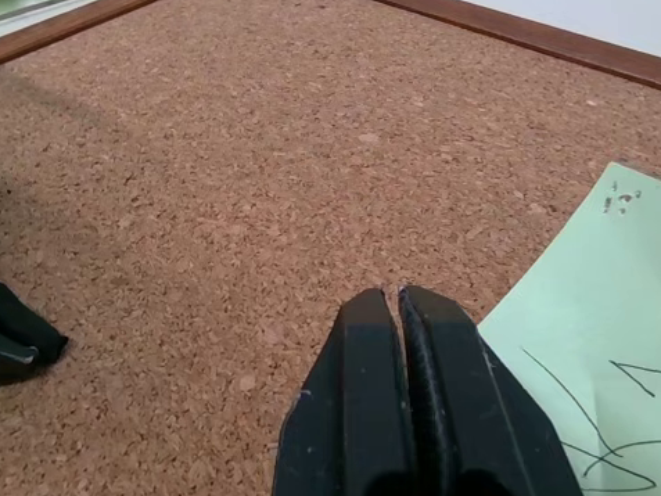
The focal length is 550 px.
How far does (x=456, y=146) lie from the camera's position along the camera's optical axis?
0.525 feet

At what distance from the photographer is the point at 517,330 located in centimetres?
11.3

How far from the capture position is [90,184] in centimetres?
15.5

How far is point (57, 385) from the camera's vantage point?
0.360 feet

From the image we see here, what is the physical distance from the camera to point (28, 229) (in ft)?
0.47

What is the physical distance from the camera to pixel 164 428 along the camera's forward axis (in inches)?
4.02

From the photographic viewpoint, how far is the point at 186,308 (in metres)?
0.12

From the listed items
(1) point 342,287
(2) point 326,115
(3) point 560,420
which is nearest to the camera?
(3) point 560,420

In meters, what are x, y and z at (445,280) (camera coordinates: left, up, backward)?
(-0.026, -0.008, -0.124)

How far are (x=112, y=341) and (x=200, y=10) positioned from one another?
6.75 inches

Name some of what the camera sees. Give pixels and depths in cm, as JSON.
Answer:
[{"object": "green note", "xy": [651, 369], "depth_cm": 10.4}]

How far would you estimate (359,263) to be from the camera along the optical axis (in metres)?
0.13

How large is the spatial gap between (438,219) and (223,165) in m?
0.06

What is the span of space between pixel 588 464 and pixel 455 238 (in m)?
0.06

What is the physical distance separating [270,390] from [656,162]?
123 mm

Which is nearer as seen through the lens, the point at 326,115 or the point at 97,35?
the point at 326,115

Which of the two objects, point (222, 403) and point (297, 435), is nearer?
point (297, 435)

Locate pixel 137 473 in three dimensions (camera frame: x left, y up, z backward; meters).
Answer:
(0.034, -0.040, -0.096)
